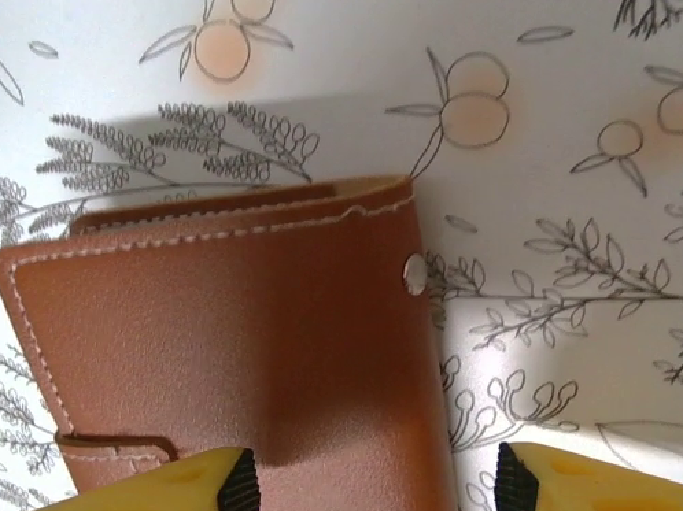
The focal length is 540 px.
So how far away from us is the card holder at (229, 334) in this picture (cm)? Don't use digits.
Answer:
Nine centimetres.
So how far away from us is the point at (579, 506) in this picture (cm)? Don't use digits.
Answer:
Six centimetres.
So how far away from us is the point at (28, 350) in this picture (cm)? Don't use digits.
Answer:
Ten centimetres.
So how far away from us is the point at (506, 166) in this picture (cm)? Don't use digits.
Answer:
Nine centimetres.
So how far away from us is the point at (307, 121) in this picture (cm)? Don't use digits.
Answer:
Ten centimetres.
So how far away from us is the point at (530, 208) in this picture (cm)? Don't use digits.
Answer:
Nine centimetres.
So how far away from us is the point at (475, 173) in this picture (cm)? Don't use digits.
Answer:
Nine centimetres.
How far off is the point at (26, 248) from whoever took this picture (cm)? Don't use digits.
Answer:
Ten centimetres.
